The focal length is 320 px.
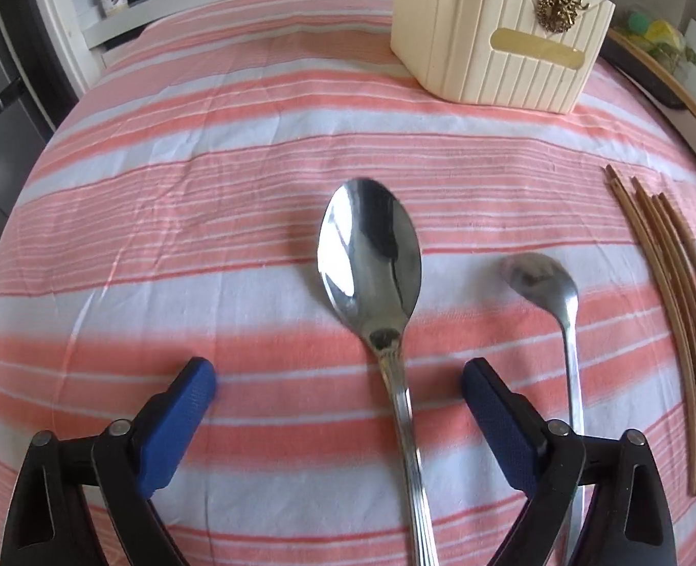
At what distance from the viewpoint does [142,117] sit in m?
0.18

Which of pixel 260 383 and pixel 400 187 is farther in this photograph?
pixel 400 187

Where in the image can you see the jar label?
(113, 0)

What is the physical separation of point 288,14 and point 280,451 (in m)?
0.45

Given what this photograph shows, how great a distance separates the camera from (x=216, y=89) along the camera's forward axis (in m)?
0.19

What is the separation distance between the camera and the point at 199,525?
0.08m

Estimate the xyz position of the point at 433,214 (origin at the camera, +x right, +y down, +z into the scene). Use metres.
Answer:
(0.041, -0.032, 0.143)

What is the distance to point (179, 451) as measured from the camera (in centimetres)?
7.5

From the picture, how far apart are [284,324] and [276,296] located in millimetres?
12

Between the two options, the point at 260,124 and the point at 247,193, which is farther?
the point at 260,124

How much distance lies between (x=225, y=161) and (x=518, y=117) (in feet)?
0.68

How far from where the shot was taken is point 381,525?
8.6 cm

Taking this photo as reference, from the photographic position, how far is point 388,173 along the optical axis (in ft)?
0.51

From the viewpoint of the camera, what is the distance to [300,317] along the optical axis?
120 millimetres

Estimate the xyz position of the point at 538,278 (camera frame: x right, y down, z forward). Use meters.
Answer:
(0.082, -0.002, 0.119)

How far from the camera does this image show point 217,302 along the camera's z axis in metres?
0.12

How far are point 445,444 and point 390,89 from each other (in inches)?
8.52

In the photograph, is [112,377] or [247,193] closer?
[112,377]
